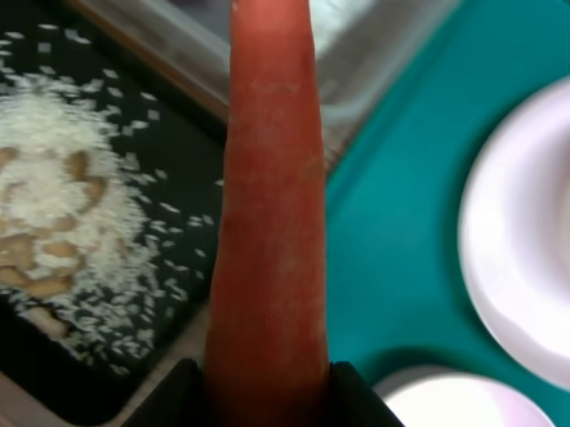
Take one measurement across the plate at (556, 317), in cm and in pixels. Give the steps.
Physical size ≈ 17.6 cm
Edge pixels: (567, 79), (567, 388)
Size in pixels = 388 − 79 = 309 px
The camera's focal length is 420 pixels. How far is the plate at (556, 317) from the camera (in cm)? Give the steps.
Distance from the camera = focal length × physical size ÷ size in pixels = 420 × 17.6 ÷ 309 = 23.9 cm
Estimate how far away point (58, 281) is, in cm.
26.3
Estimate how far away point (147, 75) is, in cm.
25.7
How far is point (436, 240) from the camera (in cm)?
25.7
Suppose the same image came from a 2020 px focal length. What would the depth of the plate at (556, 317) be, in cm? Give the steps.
Distance from the camera = focal length × physical size ÷ size in pixels = 2020 × 17.6 ÷ 309 = 115.1 cm
